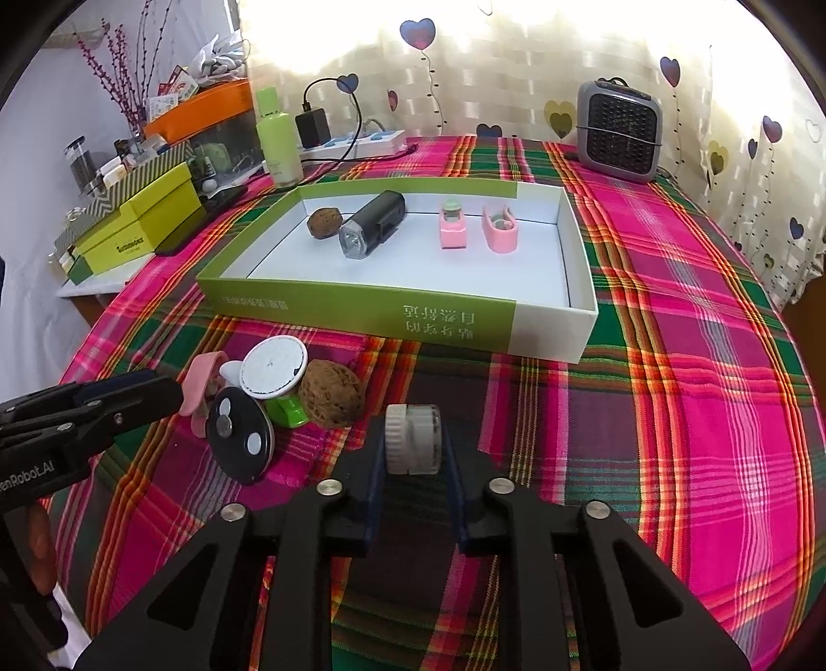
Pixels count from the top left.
<question>I'm about to grab the walnut. How wide is it?</question>
<answer>2.8 cm</answer>
<question>Give an estimate of the distance between the small white ribbed jar located at (413, 429) and the pink clip located at (199, 377).</question>
<answer>11.9 cm</answer>
<question>What's the camera depth reading for the small white ribbed jar?</question>
<answer>11.0 cm</answer>
<question>How far away does the walnut sit from the point where this was shot?</question>
<answer>12.1 cm</answer>
<question>From the camera's point of view, which is nearer: the dark round disc or the grey heater?</question>
<answer>The dark round disc</answer>
